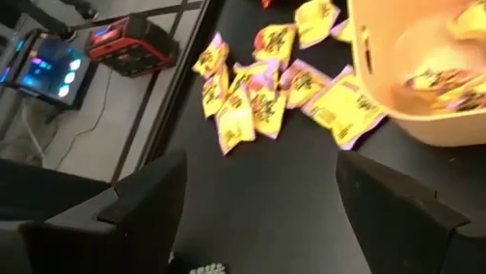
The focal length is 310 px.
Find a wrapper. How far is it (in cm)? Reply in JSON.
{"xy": [341, 109], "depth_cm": 35.7}
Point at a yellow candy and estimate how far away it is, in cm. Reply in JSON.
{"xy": [316, 15], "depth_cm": 42.6}
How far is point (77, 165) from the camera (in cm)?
224.4
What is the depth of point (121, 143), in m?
2.047
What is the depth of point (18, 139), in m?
2.630
